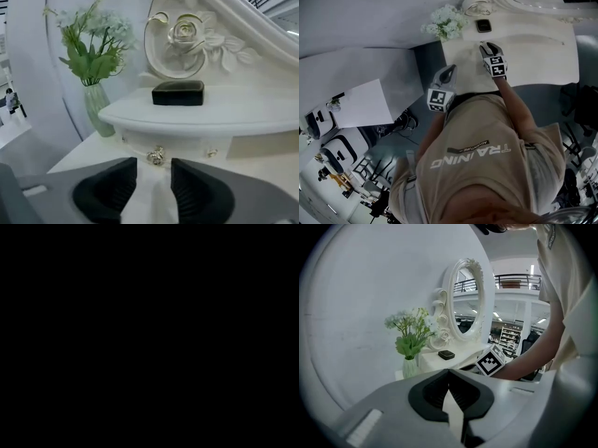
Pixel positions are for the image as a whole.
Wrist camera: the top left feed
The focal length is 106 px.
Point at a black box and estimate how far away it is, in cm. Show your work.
Position in the image: (178, 93)
Endpoints: (152, 93), (203, 93)
Span in pixels = 203 - 152 = 51 px
Real span ≈ 6.4 cm
Depth = focal length × real span / span in pixels = 106 × 6.4 / 51 = 13.3 cm
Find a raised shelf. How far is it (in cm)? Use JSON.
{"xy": [245, 113], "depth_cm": 9.3}
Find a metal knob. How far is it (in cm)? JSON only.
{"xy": [154, 155], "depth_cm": 12.7}
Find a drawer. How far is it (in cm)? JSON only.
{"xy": [174, 140], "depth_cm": 12.1}
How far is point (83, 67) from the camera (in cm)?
17.2
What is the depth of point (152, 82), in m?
0.233
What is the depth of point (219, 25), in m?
0.144
